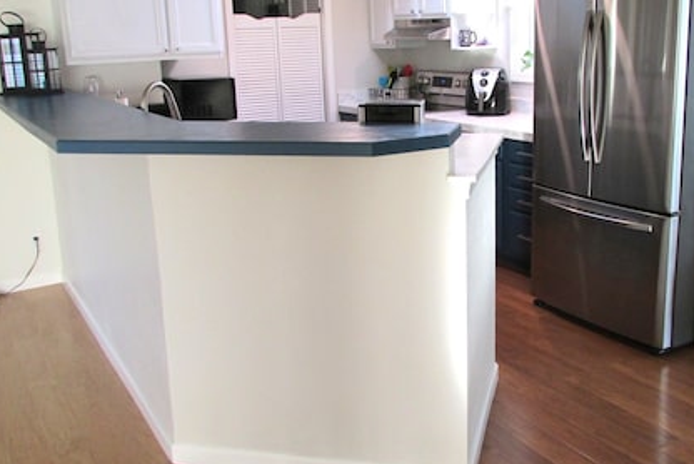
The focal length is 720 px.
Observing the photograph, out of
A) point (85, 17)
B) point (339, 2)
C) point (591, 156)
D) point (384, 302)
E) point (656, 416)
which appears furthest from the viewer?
point (339, 2)

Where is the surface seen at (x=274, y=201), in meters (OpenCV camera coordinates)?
(-0.23, -0.10, 2.33)

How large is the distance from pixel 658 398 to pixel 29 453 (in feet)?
7.99

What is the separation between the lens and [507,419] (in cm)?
283

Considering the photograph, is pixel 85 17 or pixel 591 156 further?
pixel 85 17

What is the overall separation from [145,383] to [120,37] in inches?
85.9

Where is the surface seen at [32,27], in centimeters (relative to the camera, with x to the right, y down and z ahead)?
(-180, -118, 430)

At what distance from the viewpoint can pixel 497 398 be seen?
9.80 feet

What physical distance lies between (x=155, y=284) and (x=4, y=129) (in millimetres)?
2406

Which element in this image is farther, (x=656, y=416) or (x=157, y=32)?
(x=157, y=32)

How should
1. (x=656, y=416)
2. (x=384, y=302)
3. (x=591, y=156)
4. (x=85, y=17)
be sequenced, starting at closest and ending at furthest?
(x=384, y=302) < (x=656, y=416) < (x=591, y=156) < (x=85, y=17)

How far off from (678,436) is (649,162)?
1.18 metres

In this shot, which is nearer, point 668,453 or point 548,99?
point 668,453

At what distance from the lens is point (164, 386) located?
2689mm

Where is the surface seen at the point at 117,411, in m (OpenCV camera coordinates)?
(-0.92, 0.72, 3.08)

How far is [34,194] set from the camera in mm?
4543

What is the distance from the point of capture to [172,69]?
5.05 metres

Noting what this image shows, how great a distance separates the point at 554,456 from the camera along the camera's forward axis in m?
2.57

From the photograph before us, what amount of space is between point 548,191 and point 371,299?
5.61 feet

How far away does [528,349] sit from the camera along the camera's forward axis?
3.41 metres

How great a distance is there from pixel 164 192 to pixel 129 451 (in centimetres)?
102

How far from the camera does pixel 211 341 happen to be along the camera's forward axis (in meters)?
2.52

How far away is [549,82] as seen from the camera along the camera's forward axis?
3533mm
